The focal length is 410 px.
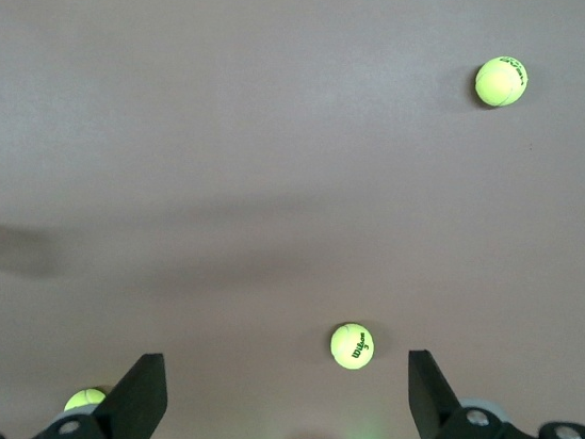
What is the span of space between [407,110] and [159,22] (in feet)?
1.29

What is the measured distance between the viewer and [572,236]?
0.63 metres

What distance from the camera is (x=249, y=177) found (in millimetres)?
650

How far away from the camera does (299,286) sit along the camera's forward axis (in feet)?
2.24

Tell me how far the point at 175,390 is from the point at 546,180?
2.326 feet

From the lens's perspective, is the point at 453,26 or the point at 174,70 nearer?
the point at 453,26

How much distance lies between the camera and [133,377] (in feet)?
0.44

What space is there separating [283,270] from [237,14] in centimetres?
39.8

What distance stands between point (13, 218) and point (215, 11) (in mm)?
468

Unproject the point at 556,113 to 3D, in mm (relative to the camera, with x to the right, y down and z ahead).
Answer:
(399, -160, 593)

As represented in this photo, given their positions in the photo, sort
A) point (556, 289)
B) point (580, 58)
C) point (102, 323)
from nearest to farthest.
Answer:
point (580, 58) < point (556, 289) < point (102, 323)

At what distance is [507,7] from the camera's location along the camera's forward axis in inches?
22.38

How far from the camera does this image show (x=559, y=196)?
0.62 meters

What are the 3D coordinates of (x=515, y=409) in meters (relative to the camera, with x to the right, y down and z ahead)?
(0.387, 0.331, 0.700)

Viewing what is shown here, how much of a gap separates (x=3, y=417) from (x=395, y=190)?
799 millimetres

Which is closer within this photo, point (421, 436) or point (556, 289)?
point (421, 436)

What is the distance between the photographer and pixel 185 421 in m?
0.75

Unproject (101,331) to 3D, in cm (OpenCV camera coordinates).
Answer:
(-32.5, 19.2, 72.5)

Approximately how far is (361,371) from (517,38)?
580 millimetres

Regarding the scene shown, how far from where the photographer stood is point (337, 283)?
67.6 cm

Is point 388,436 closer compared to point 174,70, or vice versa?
point 174,70

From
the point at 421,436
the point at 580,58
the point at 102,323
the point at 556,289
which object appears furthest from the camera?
the point at 102,323

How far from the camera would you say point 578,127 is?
59.5 cm
